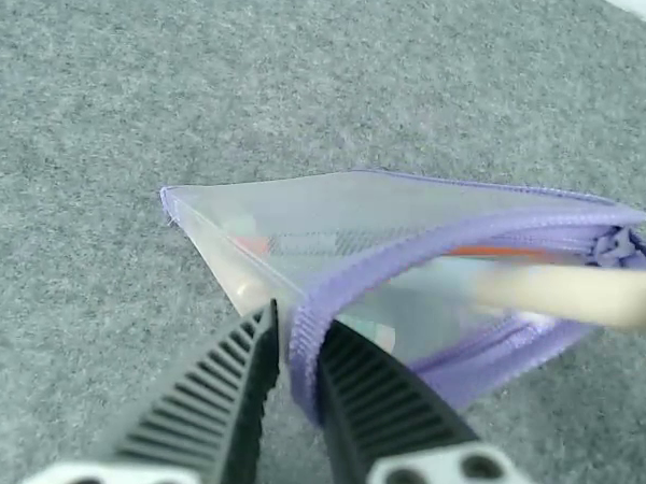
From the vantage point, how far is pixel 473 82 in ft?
1.255

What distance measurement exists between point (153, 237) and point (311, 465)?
0.537 feet

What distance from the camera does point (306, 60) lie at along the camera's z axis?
1.142 ft

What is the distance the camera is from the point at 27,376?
25.9 cm

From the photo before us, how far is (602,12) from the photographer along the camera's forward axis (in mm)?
440

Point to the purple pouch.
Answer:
(354, 210)

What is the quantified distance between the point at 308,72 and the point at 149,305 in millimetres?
193

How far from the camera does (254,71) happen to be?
33.6 centimetres

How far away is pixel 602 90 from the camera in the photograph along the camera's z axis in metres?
0.416

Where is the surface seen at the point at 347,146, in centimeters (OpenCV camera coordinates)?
(1.7, -6.7, 34.1)

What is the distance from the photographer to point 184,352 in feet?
0.921

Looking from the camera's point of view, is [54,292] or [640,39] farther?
[640,39]

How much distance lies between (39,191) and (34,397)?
0.375 ft

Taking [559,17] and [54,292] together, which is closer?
[54,292]

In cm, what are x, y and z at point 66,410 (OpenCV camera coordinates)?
(-13.7, 9.0, 26.0)

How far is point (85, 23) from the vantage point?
31.3 centimetres

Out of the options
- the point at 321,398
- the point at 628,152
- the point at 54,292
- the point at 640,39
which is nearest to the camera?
the point at 321,398

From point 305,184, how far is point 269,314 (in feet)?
0.661
